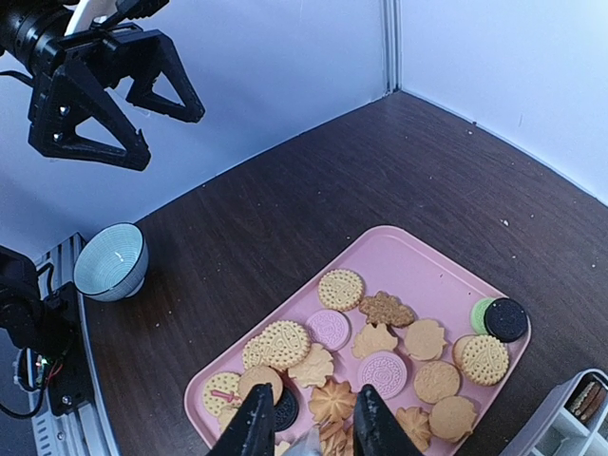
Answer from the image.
In cm, how far is the round golden cookie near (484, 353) from the fingertips along x, y and z, given camera axes x right, y up, z forward? Positive values mean it lies in that axis's positive direction from the fingertips.
15.9, -6.2, 15.5
